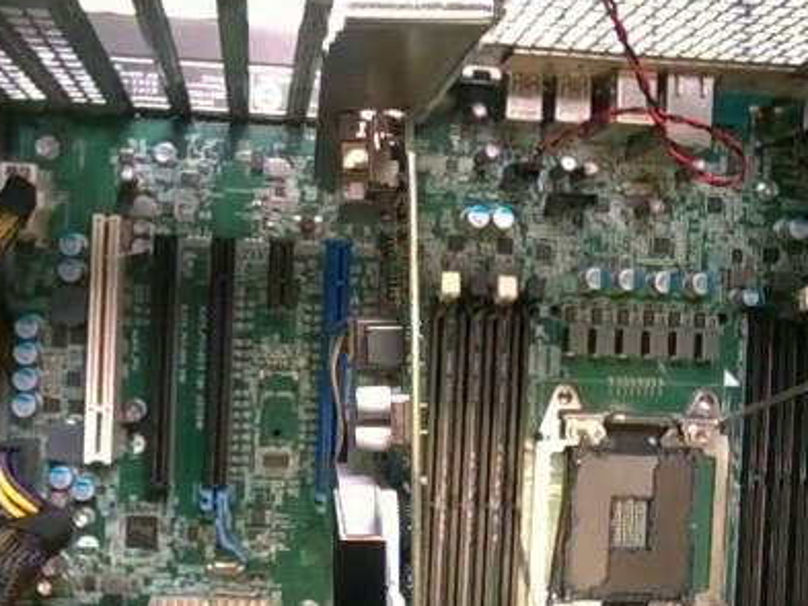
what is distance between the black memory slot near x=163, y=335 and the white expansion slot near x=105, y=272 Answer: 1.2 inches
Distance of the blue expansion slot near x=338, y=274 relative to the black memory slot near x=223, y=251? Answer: 1.6 inches
